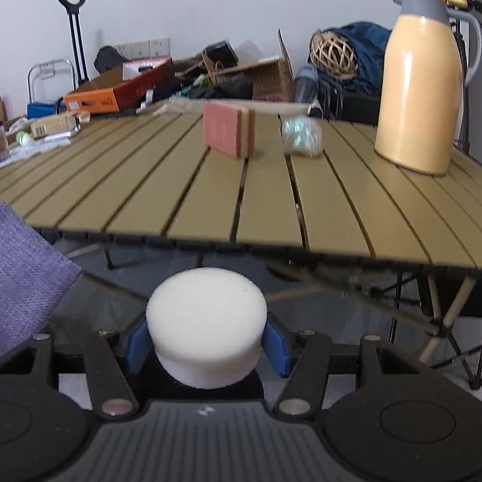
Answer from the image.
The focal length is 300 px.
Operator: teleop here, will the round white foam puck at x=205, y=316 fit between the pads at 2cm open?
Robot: Nope
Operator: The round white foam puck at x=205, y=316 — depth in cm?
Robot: 11.7cm
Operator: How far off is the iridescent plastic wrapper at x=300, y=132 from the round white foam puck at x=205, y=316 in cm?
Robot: 35.2cm
